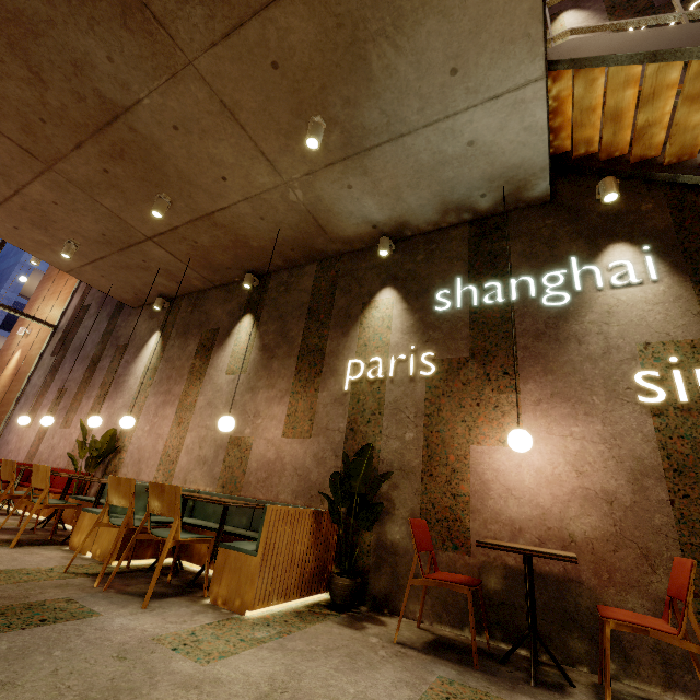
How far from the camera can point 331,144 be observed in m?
4.01

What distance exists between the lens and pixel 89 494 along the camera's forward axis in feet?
20.9

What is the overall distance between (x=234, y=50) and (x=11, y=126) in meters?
3.29

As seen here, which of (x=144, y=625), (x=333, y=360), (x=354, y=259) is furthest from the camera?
(x=354, y=259)

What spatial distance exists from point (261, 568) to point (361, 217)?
14.1 feet

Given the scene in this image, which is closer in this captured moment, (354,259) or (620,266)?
(620,266)

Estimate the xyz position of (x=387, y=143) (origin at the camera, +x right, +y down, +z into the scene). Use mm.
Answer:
(422, -2304, 3912)

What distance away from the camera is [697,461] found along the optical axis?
275cm

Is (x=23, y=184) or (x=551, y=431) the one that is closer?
(x=551, y=431)

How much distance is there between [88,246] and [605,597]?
868 centimetres

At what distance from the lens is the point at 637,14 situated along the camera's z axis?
488 centimetres

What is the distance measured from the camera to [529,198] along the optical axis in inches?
170

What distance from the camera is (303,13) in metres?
2.96

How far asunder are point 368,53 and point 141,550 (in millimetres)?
5546

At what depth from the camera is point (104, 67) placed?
3.55m

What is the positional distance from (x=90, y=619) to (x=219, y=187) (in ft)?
15.5

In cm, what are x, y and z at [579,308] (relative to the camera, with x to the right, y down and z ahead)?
(238, -43, 364)

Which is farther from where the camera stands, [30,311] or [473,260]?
[30,311]

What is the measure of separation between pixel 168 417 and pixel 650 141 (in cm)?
756

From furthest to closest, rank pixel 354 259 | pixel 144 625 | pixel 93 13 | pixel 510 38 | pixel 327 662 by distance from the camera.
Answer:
pixel 354 259 → pixel 93 13 → pixel 510 38 → pixel 144 625 → pixel 327 662

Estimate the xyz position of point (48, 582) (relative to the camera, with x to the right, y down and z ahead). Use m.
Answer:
(-2.47, 1.90, 2.86)

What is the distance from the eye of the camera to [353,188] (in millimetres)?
4523

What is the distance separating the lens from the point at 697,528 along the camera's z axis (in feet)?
8.53
